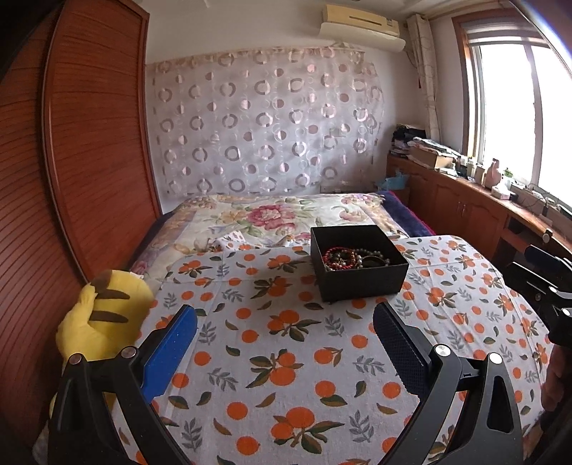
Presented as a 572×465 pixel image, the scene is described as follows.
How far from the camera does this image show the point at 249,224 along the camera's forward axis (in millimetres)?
1136

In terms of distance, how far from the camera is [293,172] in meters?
2.11

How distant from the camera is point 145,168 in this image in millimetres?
1018

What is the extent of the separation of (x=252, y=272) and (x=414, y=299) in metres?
0.27

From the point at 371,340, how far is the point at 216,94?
7.145 ft

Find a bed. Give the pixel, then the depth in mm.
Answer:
(271, 214), 1236 mm

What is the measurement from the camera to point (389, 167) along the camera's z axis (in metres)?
2.07

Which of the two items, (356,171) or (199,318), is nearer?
(199,318)

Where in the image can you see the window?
(518,107)

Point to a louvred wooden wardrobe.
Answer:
(89,142)

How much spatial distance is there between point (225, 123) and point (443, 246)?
2.00 m

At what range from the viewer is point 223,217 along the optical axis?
121.5 cm

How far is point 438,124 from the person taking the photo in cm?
154.3

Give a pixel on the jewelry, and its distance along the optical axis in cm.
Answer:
[352, 258], 34.2 cm

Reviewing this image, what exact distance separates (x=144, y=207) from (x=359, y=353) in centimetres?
123.5

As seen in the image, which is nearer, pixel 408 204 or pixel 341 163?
pixel 408 204

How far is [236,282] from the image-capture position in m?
0.35

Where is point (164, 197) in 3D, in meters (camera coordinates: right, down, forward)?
(-1.283, -0.485, 2.049)

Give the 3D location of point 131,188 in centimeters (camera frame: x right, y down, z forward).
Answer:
(-77.7, -27.5, 88.6)

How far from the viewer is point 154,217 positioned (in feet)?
3.78

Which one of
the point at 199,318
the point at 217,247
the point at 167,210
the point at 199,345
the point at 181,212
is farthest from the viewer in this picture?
the point at 167,210

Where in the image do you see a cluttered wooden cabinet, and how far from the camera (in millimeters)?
(457,193), 1201 millimeters
